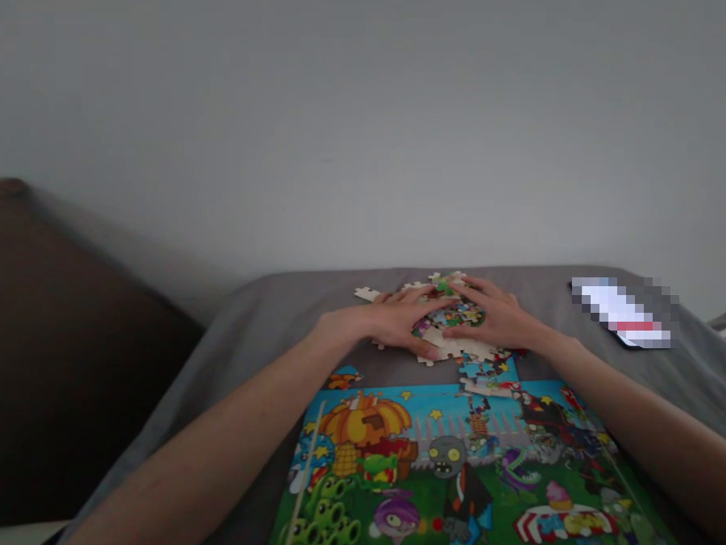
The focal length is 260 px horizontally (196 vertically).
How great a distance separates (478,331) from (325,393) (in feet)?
0.638

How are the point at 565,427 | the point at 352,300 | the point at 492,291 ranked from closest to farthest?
the point at 565,427, the point at 492,291, the point at 352,300

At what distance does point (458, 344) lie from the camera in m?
0.308

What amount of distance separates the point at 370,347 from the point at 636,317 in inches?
15.12

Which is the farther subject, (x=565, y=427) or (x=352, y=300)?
(x=352, y=300)

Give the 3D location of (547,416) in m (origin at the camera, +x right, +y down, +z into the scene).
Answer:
(0.186, 0.197, 0.224)

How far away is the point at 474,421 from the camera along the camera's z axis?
23.5 centimetres

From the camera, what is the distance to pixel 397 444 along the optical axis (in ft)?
0.761

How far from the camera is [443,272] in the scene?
42.7cm

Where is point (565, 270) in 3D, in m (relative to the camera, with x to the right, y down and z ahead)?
(0.384, -0.007, 0.420)

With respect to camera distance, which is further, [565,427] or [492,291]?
[492,291]

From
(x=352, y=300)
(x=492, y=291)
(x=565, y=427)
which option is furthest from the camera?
(x=352, y=300)

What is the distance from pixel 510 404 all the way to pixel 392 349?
152 millimetres

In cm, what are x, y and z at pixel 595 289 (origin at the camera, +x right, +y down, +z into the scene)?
(37.0, 3.6, 34.1)

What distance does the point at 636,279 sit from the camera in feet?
1.180

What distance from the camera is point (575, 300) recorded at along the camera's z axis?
1.146 feet

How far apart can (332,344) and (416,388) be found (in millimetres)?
122

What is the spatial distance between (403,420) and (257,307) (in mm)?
274

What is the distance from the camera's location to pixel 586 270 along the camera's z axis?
1.338ft

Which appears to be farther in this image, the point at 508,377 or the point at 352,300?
the point at 352,300

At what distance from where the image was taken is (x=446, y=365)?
0.294 meters

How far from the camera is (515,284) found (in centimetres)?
39.9

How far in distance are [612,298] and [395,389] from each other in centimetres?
37.8
